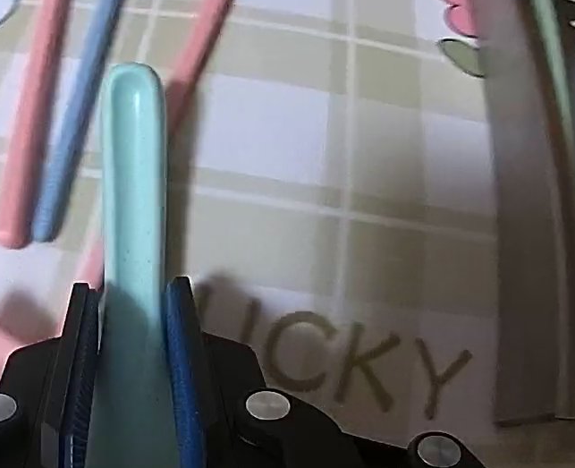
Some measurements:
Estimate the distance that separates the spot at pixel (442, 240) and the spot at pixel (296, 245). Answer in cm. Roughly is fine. Approx. 4 cm
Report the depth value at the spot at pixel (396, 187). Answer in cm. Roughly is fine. Approx. 16 cm
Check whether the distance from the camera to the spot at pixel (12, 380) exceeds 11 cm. No
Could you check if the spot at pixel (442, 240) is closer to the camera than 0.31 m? Yes
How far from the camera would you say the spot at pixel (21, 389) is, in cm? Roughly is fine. Approx. 8 cm
